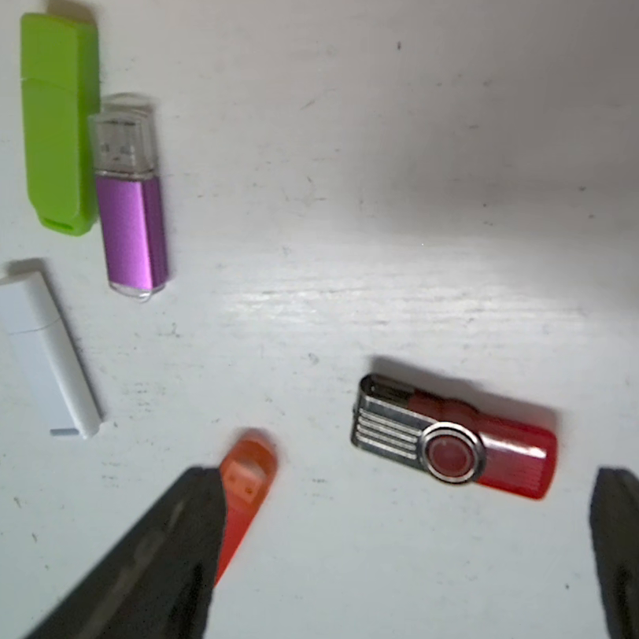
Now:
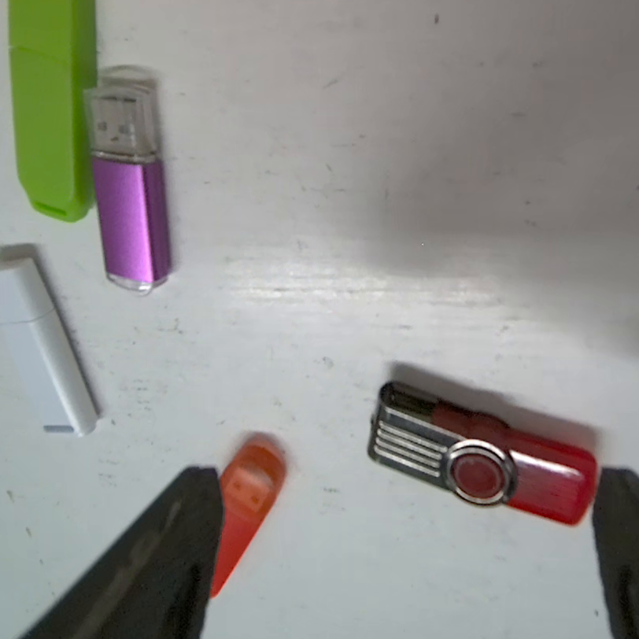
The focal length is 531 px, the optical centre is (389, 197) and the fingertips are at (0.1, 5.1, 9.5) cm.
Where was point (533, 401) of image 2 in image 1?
[498, 386]
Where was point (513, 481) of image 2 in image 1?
[482, 459]
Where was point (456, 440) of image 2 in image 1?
[429, 423]
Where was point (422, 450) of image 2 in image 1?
[400, 435]
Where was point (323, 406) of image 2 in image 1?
[309, 400]
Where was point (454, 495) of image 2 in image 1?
[429, 476]
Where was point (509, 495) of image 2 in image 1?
[479, 473]
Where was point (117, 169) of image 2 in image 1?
[119, 186]
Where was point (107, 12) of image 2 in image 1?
[109, 46]
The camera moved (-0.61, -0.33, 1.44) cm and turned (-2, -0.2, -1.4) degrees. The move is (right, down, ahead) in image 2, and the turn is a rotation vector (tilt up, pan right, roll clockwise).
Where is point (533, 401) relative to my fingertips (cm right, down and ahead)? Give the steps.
Same point in image 1: (498, 386)
Lens distortion: small
With the camera's turn undone = (498, 386) rotated by (2, 0.2, 1.4) degrees = (494, 368)
Shift in x = 494 - 533 = -39 px
Pixels from centre = 494 - 389 = 105 px
Depth = (focal length · move right - pixels from centre · move ahead) / shift = (531 · (-0.61) - 105 · 1.44) / (-39) = (-323.91 - 151.2) / (-39) = -475.11 / (-39) = 12.2 cm
Right of the camera ≈ 3.3 cm
Down from the camera ≈ 4.4 cm
From the fingertips = (right, down, depth) - fingertips = (3.3, 4.4, 12.2) - (0.1, 5.1, 9.5) = (3.2, -0.7, 2.7) cm
Would closing now pinch that exact spot? no
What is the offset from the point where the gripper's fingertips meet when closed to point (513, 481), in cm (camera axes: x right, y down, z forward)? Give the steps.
Same point in image 1: (482, 459)
Lens distortion: small
With the camera's turn undone = (482, 459) rotated by (2, 0.2, 1.4) degrees = (476, 439)
Shift in y = 439 - 481 = -42 px
Pixels from centre = 439 - 197 = 242 px
Depth = (focal length · move down - pixels from centre · move ahead) / shift = (531 · (-0.33) - 242 · 1.44) / (-42) = (-175.23 - 348.48) / (-42) = -523.71 / (-42) = 12.5 cm
Right of the camera ≈ 2.9 cm
Down from the camera ≈ 6.2 cm
From the fingertips = (right, down, depth) - fingertips = (2.9, 6.2, 12.5) - (0.1, 5.1, 9.5) = (2.8, 1.1, 3.0) cm
Would closing now pinch that exact spot? no
